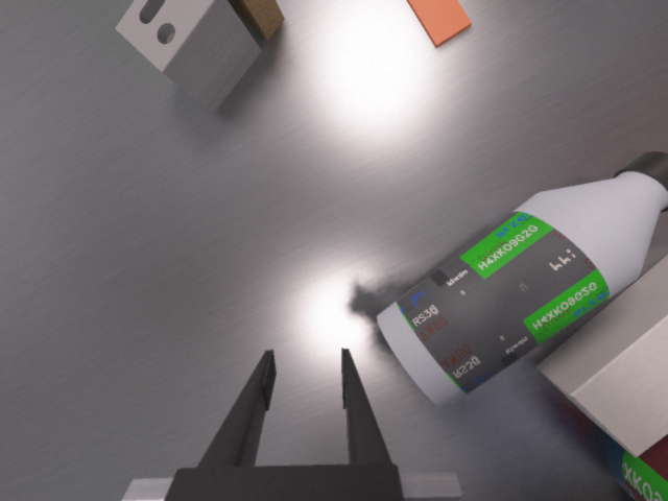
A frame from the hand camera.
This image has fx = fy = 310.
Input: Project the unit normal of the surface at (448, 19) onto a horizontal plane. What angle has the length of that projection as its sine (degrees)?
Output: 0°
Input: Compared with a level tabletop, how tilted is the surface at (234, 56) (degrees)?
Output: 90°
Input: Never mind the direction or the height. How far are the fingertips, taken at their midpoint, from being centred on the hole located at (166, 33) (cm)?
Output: 21.9cm
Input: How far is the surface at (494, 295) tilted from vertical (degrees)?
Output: 74°
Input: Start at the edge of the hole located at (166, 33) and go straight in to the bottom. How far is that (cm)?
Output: 0.8cm
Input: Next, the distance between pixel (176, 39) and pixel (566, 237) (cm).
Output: 25.2cm
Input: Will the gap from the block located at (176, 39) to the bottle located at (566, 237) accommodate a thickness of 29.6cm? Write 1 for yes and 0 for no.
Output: 0
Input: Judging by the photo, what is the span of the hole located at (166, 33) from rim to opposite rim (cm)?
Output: 1.4cm
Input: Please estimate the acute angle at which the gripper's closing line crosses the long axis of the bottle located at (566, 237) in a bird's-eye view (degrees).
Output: 38°
